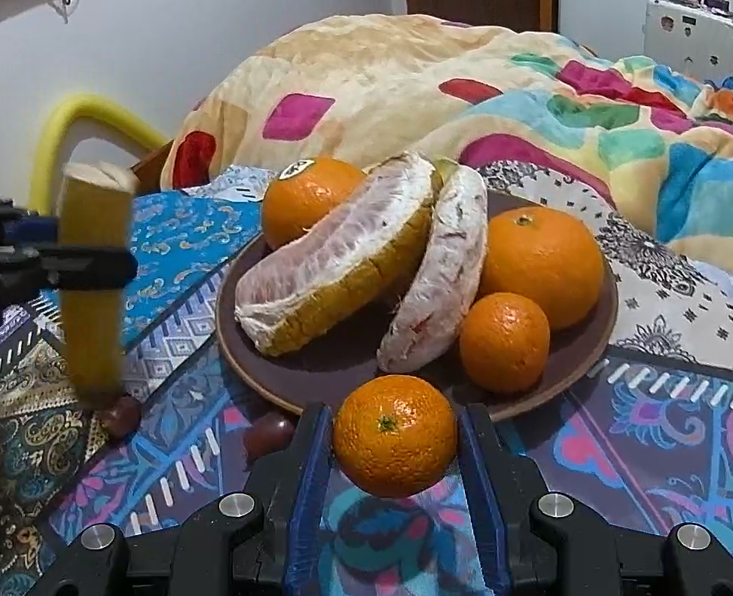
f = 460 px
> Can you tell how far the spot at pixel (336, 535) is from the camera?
145 mm
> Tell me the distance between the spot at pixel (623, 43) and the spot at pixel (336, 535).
2002 mm
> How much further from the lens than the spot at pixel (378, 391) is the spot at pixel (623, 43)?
1337 mm
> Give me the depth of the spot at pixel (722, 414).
151 mm
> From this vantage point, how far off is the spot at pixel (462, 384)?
179 mm
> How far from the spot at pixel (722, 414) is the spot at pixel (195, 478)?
222 mm
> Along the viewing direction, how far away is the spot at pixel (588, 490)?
144 mm
